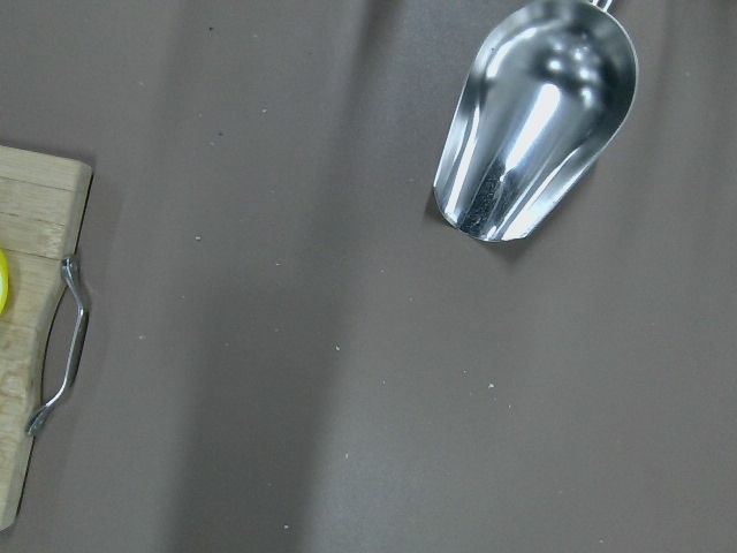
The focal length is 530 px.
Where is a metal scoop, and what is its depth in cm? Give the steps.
Location: (536, 115)
Endpoints: (463, 91), (608, 143)
Size in the image = √((608 - 463)² + (143 - 91)²) = 154 px
Actual size ≈ 9.4 cm
Distance = focal length · actual size / size in the image = 530 · 9.4 / 154 = 32.4 cm
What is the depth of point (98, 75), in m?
0.361
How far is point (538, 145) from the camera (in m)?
0.330
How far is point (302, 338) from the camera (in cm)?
35.1
